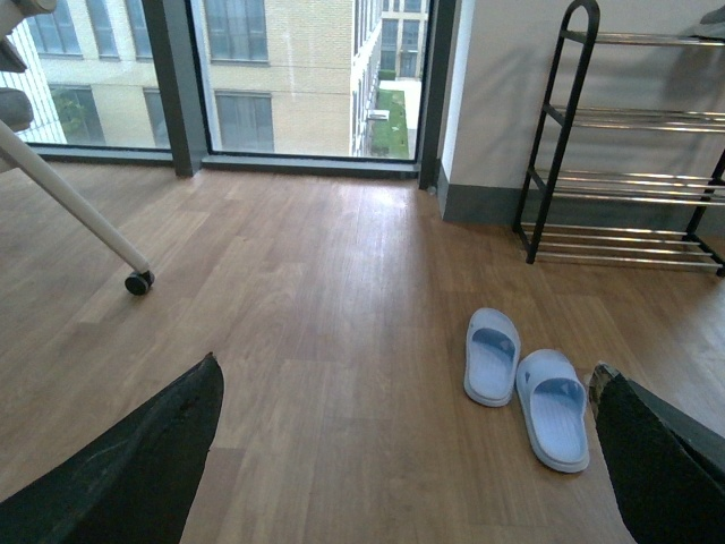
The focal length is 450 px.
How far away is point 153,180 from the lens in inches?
66.81

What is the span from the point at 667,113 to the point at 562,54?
321 mm

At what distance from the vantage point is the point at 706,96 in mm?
1129

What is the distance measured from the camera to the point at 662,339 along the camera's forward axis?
2.907ft

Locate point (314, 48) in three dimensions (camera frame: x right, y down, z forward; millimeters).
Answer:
(-173, -820, 1606)

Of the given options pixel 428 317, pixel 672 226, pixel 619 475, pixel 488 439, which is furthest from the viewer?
pixel 672 226

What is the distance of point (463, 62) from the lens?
46.93 inches

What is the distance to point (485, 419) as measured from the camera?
2.380 feet

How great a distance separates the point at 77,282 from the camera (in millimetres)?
1062

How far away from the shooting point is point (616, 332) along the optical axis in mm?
902

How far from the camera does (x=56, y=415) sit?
710mm

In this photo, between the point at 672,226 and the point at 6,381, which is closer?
the point at 6,381

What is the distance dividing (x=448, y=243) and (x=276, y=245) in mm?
467

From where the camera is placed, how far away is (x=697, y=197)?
4.229 feet

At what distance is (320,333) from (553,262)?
0.64m

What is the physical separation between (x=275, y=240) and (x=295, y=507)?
790mm

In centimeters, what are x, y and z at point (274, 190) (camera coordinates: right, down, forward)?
(-31.2, -30.7, 160.0)

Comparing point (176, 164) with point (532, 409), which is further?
point (176, 164)

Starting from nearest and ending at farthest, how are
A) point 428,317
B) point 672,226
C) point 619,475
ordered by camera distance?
1. point 619,475
2. point 428,317
3. point 672,226

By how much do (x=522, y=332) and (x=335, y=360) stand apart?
0.38m

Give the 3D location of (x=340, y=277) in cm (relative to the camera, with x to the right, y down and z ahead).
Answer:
(-5.3, -0.2, 108.1)

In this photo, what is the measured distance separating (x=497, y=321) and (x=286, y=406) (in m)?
0.43

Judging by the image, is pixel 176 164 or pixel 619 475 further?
pixel 176 164
